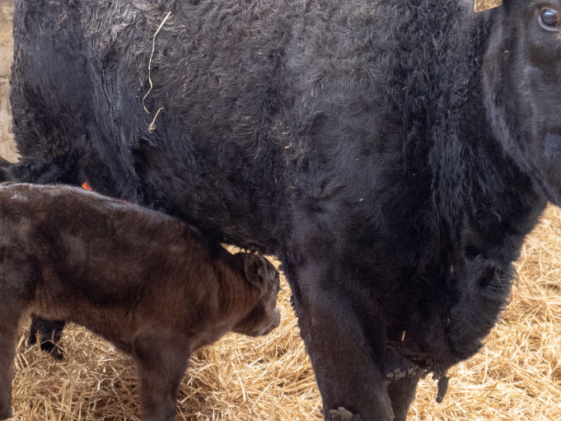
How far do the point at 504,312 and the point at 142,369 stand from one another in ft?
7.90

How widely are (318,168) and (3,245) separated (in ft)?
3.74

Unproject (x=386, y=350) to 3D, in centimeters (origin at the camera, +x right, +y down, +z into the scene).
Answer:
(37, 48, 267)

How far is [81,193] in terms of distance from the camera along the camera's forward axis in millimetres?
2865

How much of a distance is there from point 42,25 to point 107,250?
1.31 m

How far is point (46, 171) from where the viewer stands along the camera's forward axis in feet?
12.0

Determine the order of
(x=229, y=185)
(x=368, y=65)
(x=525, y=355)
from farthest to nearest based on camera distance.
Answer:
(x=525, y=355)
(x=229, y=185)
(x=368, y=65)

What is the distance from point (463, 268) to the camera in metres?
2.54

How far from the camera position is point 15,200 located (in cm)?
277

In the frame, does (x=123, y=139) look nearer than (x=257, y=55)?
No

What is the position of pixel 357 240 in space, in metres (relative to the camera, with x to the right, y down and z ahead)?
(0.25, 0.10, 2.45)

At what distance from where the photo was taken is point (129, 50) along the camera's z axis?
3.11 m

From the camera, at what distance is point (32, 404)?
325 cm

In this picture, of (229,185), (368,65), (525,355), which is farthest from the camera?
(525,355)

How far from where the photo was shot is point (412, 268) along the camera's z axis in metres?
2.51

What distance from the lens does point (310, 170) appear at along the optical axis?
252cm

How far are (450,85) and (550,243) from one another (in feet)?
10.7

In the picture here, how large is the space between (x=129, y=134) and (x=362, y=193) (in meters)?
1.22

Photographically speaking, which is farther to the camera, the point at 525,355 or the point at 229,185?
the point at 525,355

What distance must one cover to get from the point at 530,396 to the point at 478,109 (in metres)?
1.82

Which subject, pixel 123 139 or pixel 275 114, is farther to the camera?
pixel 123 139

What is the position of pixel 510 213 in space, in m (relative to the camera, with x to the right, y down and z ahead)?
(0.76, 0.01, 2.51)

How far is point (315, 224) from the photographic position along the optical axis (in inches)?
99.1
